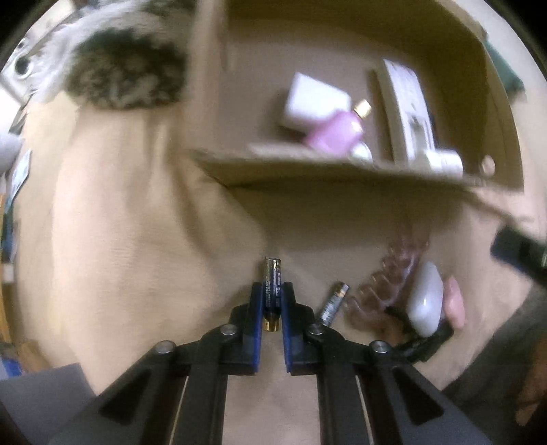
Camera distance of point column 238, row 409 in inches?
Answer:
Roughly 4.1 inches
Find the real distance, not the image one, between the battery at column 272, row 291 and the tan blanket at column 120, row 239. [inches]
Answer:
Roughly 4.2 inches
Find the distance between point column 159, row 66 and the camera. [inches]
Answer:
Roughly 4.8 inches
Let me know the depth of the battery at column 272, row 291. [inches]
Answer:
Roughly 4.4 inches
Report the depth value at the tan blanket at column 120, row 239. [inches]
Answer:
Roughly 4.6 inches
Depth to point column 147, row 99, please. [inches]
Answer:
Roughly 5.4 inches
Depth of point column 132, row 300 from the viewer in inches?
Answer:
Roughly 4.4 inches
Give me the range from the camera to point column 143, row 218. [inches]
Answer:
Roughly 4.8 inches
